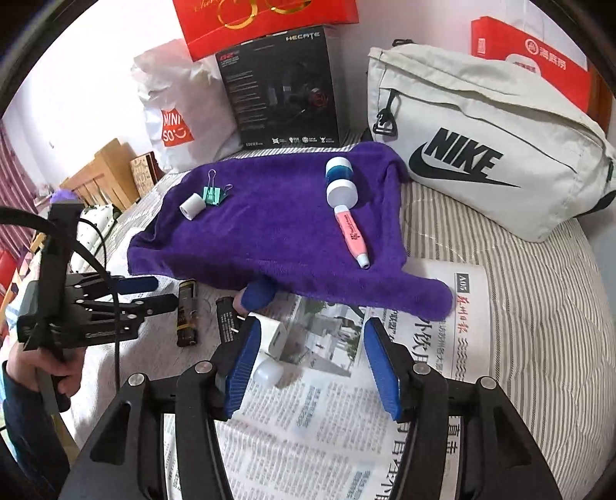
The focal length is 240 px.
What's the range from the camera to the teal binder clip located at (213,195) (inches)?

12.9 inches

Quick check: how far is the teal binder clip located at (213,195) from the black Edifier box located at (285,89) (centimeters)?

22.1 centimeters

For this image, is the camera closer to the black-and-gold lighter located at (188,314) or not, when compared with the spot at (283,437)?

no

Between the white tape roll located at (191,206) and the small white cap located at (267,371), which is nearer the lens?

the small white cap

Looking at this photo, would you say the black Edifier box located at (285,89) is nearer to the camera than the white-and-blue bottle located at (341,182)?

no

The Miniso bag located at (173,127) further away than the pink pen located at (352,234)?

yes

